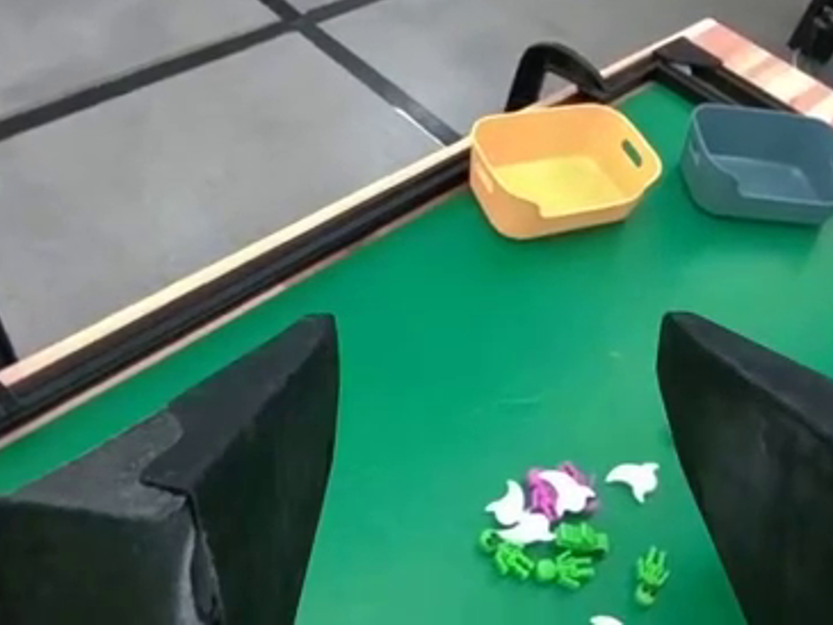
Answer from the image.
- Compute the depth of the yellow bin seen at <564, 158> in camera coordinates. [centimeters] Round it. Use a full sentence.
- From the viewpoint of this photo, the yellow bin seen at <564, 158> is 70 cm away.
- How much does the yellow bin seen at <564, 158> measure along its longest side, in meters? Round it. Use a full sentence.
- The real-world length of the yellow bin seen at <564, 158> comes to approximately 0.17 m.
